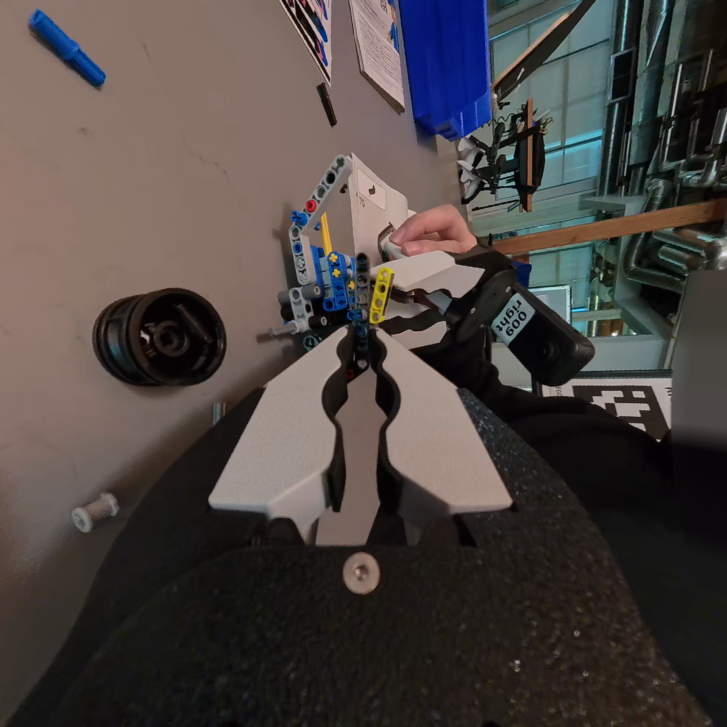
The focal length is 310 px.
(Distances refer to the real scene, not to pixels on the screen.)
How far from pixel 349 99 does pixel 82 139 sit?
239 mm

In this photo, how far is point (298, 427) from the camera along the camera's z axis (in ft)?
0.270

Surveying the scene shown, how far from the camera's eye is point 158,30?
11.2cm

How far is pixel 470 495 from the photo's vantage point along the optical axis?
0.217 ft

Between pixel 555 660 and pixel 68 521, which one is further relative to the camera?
pixel 68 521

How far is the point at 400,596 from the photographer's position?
0.047 metres

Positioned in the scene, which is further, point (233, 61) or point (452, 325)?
point (452, 325)

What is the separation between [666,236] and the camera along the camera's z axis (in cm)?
325.1

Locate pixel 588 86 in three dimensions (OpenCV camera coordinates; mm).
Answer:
(3637, -4476, 4936)

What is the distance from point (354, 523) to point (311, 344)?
154mm

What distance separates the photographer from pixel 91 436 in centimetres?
9.0

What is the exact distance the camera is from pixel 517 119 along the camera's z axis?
7.903 feet

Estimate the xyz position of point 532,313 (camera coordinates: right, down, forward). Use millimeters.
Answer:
(140, -41, 253)

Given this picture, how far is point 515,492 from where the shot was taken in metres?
0.067

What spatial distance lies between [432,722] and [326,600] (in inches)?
0.73

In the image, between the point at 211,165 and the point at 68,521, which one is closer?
the point at 68,521

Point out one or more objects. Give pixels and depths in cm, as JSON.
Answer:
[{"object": "wooden beam", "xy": [609, 228], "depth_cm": 326.8}]

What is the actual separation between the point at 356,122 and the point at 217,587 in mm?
330
